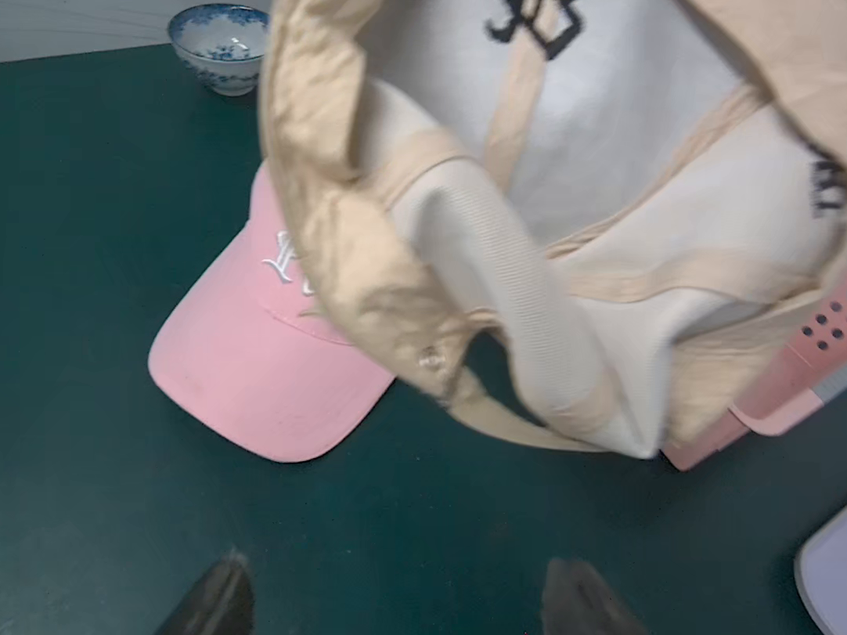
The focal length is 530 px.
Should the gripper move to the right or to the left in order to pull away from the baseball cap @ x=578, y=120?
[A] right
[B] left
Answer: B
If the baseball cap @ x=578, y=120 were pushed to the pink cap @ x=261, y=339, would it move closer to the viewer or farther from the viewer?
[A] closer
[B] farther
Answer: B
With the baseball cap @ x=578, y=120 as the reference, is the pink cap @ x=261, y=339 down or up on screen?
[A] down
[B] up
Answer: A
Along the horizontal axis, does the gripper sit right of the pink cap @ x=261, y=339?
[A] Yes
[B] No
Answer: A
